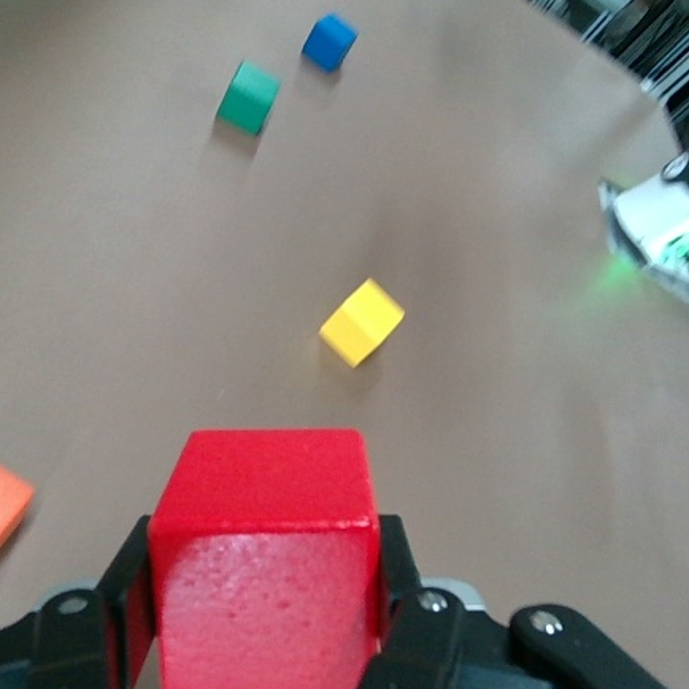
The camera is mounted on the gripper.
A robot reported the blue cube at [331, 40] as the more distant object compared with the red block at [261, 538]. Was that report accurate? yes
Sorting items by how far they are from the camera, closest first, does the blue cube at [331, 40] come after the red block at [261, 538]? yes
